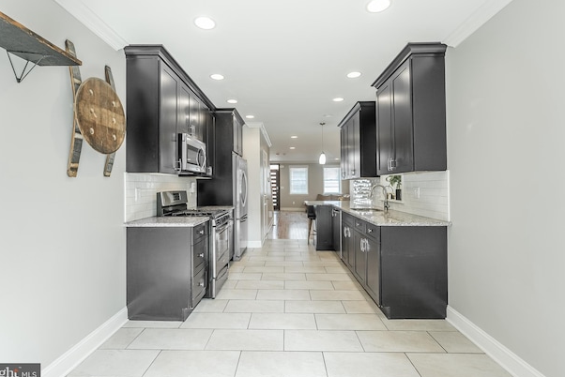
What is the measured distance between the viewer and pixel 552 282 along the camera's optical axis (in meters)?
1.74

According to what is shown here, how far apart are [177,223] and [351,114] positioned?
145 inches

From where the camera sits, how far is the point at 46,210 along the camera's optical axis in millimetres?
1833

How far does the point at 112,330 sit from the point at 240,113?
387 centimetres

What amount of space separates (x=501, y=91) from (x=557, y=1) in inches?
22.2

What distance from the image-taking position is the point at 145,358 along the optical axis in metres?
2.13

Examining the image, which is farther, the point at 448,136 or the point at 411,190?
the point at 411,190

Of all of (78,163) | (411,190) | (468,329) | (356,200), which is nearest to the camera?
(78,163)

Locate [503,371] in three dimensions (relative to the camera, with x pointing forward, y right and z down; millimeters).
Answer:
(2013, 1453, 1207)

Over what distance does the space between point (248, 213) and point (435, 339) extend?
4142 mm

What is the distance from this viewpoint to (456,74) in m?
2.65

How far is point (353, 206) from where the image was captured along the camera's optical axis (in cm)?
510

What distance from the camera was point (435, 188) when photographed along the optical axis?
10.0ft

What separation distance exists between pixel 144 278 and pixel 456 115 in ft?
10.5

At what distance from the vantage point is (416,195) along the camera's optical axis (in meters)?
3.53

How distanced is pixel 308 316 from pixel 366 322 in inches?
20.8

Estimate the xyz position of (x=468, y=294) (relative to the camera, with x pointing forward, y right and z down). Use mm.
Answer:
(2517, 1541, 881)

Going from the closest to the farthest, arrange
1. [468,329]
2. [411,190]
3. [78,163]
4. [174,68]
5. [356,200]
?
[78,163] → [468,329] → [174,68] → [411,190] → [356,200]

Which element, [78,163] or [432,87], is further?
[432,87]

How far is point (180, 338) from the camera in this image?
2433 mm

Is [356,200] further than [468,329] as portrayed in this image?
Yes

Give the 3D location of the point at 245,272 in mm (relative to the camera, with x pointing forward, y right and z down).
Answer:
(4323, -539, 1215)

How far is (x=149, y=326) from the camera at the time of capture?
263 centimetres
